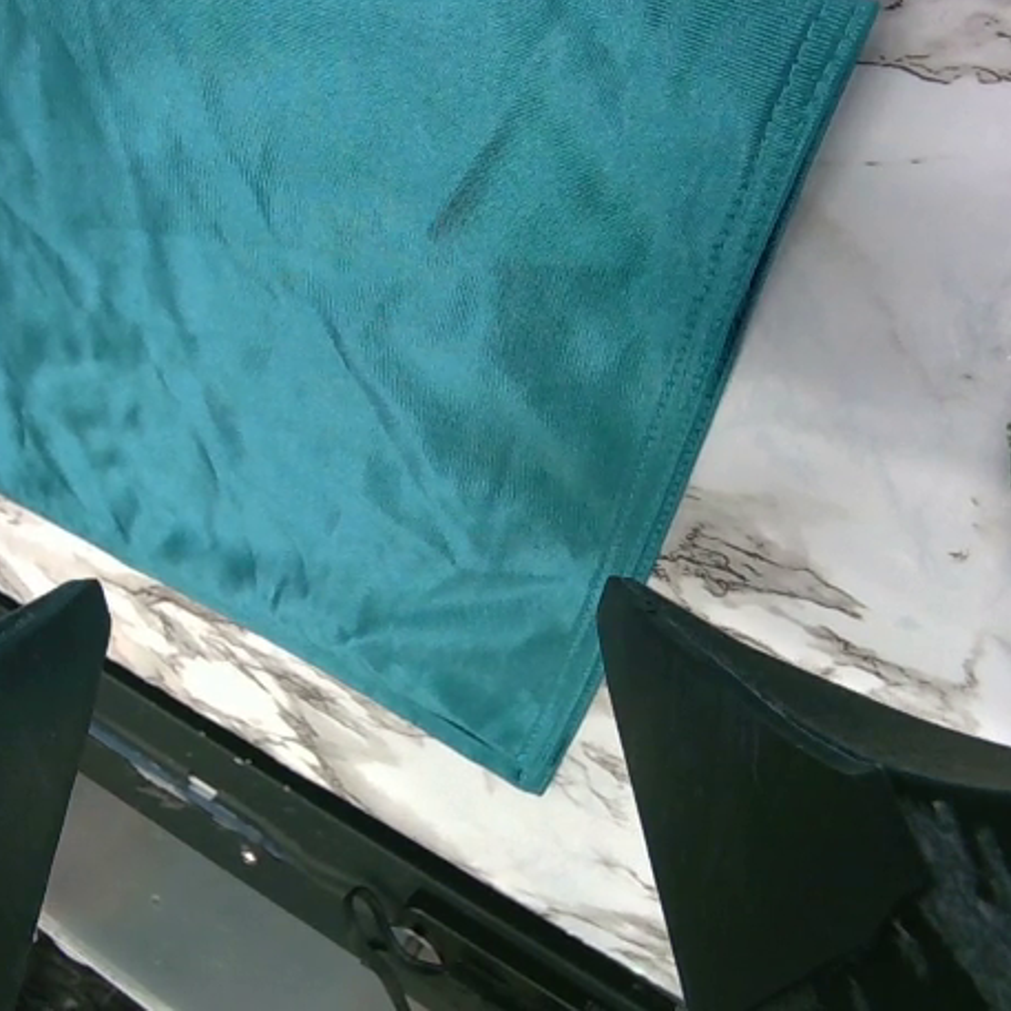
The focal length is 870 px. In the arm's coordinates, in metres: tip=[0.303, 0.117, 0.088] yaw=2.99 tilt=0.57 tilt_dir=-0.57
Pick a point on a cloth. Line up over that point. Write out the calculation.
Cloth: at (321, 275)
Where the gripper would land: (515, 403)
Offset right in the image ≈ -0.051 m
Offset up in the image ≈ 0.021 m
Image right, in the arm's axes = (cos(yaw), sin(yaw)) = (cos(2.99), sin(2.99)) = (-0.989, 0.151)
Image up, in the arm's axes = (-sin(yaw), cos(yaw)) = (-0.151, -0.989)
Move = offset right × image right + offset up × image up = -0.051 × (-0.989, 0.151) + 0.021 × (-0.151, -0.989) = (0.047, -0.028) m
Target = tip + move = (0.303, 0.117) + (0.047, -0.028) = (0.350, 0.089) m
Distance to move = √(0.047² + (-0.028)²) = 0.055 m
Lined up already (within 0.02 m)? 0.055 ≥ 0.02, so no
